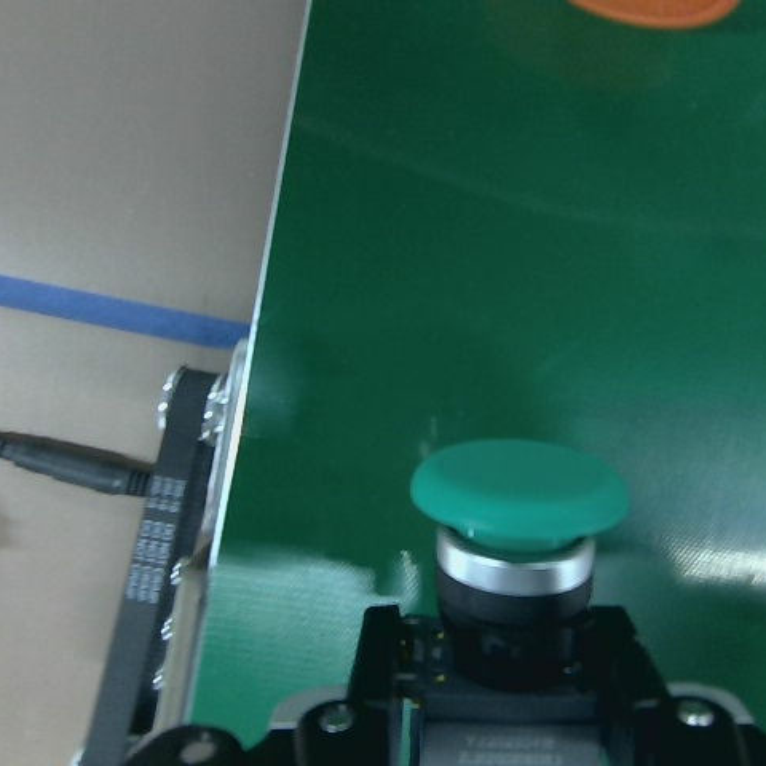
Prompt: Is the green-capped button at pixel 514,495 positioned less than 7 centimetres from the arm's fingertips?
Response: Yes

